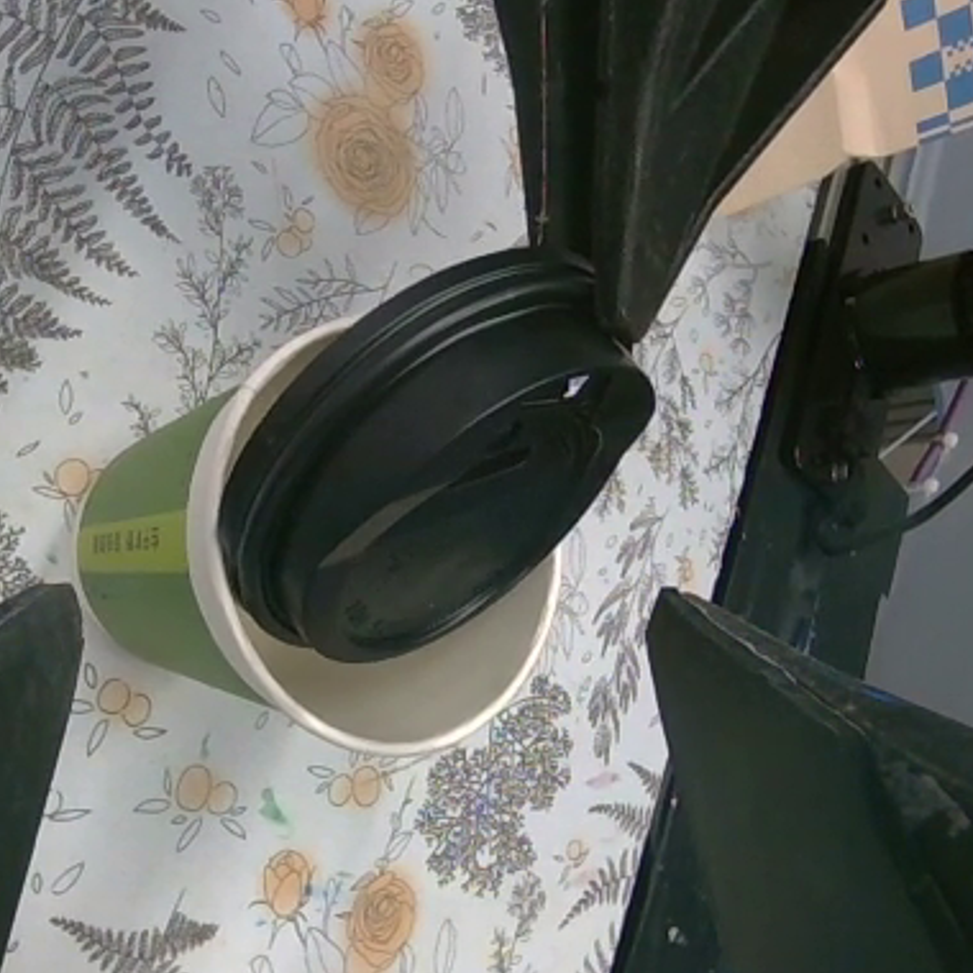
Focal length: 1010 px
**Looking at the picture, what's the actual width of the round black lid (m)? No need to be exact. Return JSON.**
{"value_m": 0.08}

